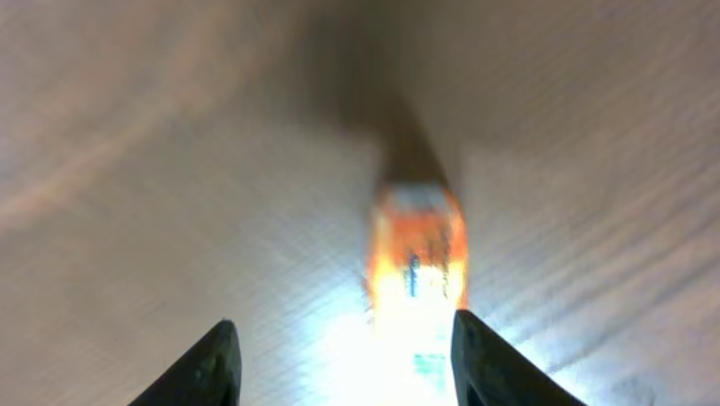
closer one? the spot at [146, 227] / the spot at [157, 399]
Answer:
the spot at [157, 399]
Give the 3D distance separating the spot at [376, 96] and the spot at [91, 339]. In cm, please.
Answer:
17.2 cm
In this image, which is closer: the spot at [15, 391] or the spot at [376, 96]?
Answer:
the spot at [376, 96]
